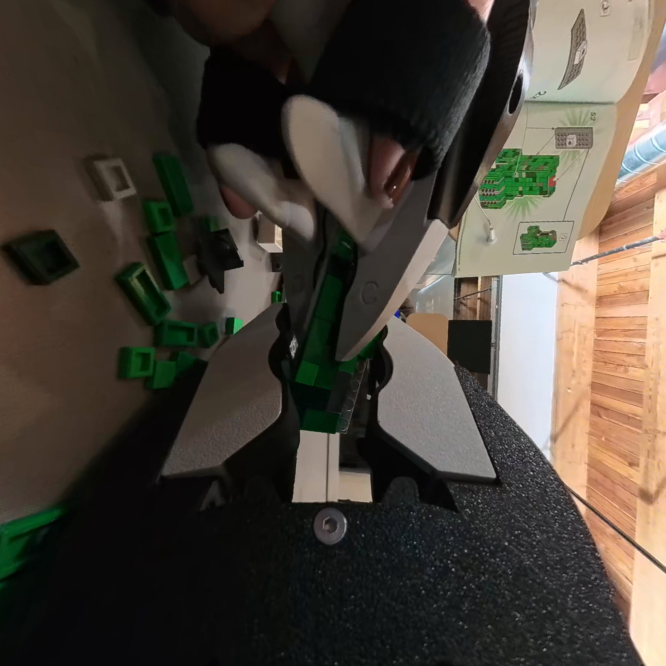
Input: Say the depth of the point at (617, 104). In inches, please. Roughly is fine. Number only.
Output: 13
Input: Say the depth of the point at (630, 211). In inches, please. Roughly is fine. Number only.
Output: 115
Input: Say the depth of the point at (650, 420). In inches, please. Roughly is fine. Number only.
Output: 93
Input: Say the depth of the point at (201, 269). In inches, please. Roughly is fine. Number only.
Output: 4
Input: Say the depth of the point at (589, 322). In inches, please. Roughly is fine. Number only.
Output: 135
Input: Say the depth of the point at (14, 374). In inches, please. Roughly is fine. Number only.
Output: 2
